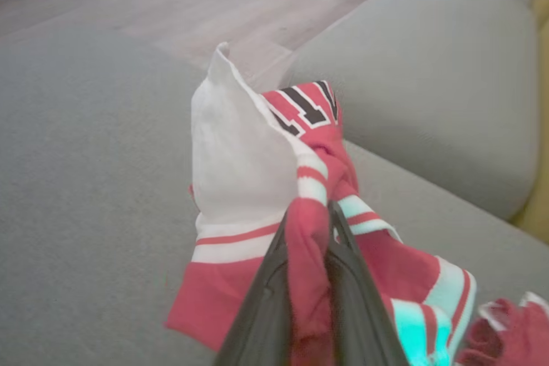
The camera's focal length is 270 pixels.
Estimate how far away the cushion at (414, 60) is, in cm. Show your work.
Actual span ≈ 52.0 cm
Edges: (339, 22), (538, 124)
Span in the image = √((538 - 339)² + (124 - 22)²) = 224 px
Distance = focal length × actual span / span in the image = 270 × 52.0 / 224 = 62.7 cm
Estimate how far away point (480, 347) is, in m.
0.24
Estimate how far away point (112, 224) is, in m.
0.27
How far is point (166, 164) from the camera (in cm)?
32.4
